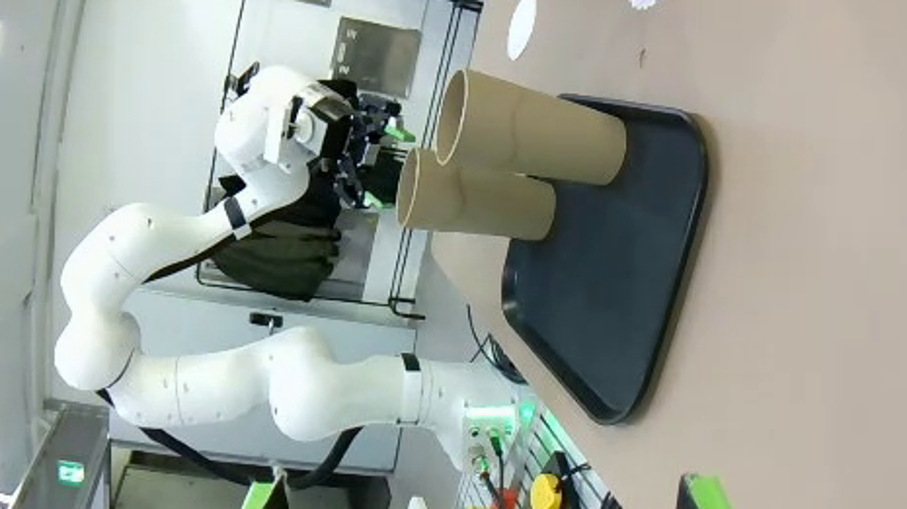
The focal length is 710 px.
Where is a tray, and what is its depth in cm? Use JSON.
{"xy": [590, 293], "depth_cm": 65.4}
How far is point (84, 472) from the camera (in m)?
4.286
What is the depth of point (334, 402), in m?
1.005
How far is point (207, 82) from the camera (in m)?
3.922
